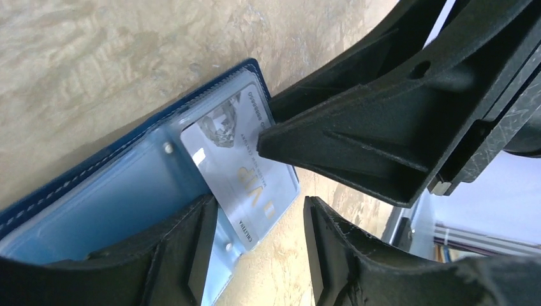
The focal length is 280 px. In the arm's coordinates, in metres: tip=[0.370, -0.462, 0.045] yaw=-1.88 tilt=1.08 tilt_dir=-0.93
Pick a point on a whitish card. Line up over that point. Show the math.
Whitish card: at (239, 166)
Spot straight below the gripper: (243, 197)
Gap right in the image ≈ -0.004 m
Gap up in the image ≈ 0.018 m
Image right, in the arm's axes = (cos(yaw), sin(yaw)) = (cos(-1.88), sin(-1.88)) = (-0.304, -0.953)
Image up, in the arm's axes = (-sin(yaw), cos(yaw)) = (0.953, -0.304)
Move = gap right × image right + gap up × image up = -0.004 × (-0.304, -0.953) + 0.018 × (0.953, -0.304) = (0.018, -0.002) m
Target = tip + move = (0.370, -0.462) + (0.018, -0.002) = (0.388, -0.464) m
Length of the move = √(0.018² + (-0.002)²) = 0.018 m
Already lined up (within 0.02 m)? 0.018 < 0.02, so yes
